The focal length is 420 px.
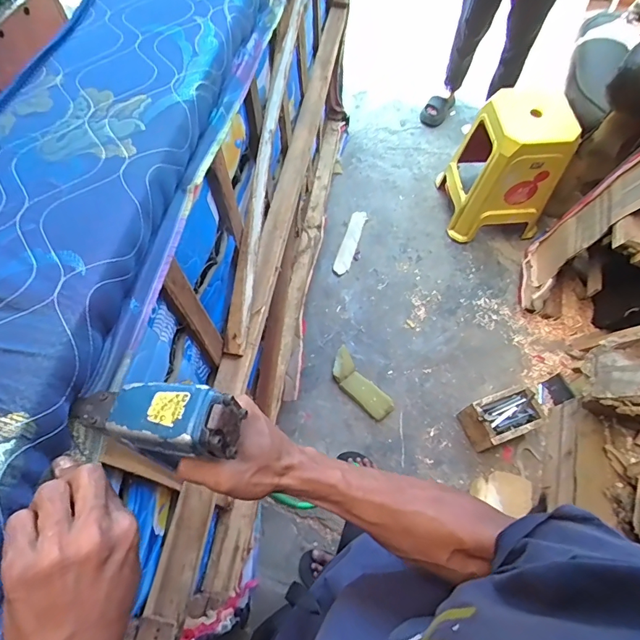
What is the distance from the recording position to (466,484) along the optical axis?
4.493 feet

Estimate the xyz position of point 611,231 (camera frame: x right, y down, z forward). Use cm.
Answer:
(89.0, -27.0, 128.3)

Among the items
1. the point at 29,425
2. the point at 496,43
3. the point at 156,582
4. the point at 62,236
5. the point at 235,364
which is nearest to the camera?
the point at 29,425

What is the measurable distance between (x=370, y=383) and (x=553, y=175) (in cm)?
92.8

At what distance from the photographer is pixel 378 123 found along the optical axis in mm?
1896

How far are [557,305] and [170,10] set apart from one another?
1.598 meters

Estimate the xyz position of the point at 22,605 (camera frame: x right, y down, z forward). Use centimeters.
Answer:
(-17.5, 16.7, 24.7)

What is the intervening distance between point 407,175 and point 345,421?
1.062 m

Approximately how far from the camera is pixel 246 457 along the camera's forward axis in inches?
13.93

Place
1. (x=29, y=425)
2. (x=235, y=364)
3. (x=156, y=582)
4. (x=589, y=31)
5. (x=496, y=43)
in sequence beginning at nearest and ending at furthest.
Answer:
(x=29, y=425) < (x=156, y=582) < (x=235, y=364) < (x=589, y=31) < (x=496, y=43)

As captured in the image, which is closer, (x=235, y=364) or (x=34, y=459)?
(x=34, y=459)

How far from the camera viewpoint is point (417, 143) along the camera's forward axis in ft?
6.089

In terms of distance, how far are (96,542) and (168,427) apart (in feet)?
0.262

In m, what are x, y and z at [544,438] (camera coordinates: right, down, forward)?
(0.779, 0.412, 1.460)

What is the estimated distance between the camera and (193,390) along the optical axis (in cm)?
31.1

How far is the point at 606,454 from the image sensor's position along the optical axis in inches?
44.34

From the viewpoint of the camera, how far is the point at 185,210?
0.466 metres

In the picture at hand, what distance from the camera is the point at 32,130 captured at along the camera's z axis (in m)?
0.462

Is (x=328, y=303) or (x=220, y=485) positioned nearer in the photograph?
(x=220, y=485)

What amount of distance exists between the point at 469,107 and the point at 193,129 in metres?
1.710

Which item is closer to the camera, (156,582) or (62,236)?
(62,236)

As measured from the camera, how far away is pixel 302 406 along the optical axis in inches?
56.72

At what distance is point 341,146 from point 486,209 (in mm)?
687
